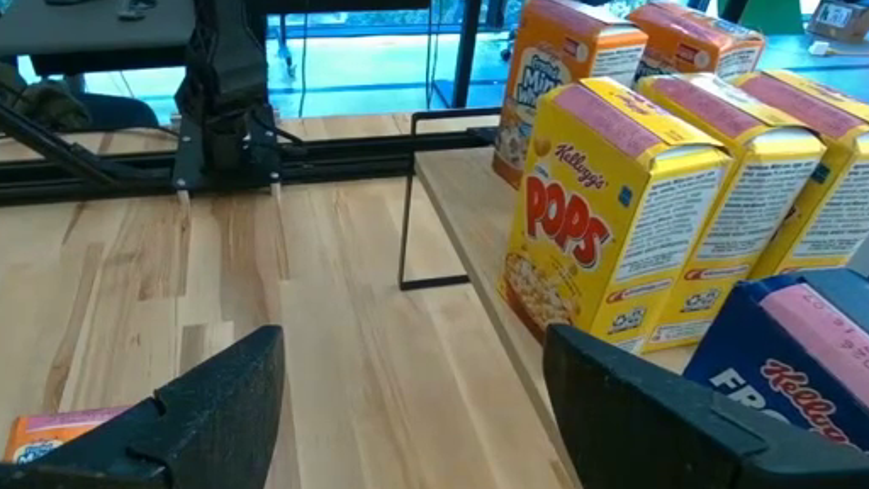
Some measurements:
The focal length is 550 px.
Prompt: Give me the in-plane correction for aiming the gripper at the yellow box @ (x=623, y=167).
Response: 86 mm right, then 12 mm up

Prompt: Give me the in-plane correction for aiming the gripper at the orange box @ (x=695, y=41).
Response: 180 mm right, then 59 mm up

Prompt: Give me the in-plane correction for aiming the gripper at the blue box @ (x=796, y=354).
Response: 94 mm right, then 15 mm down

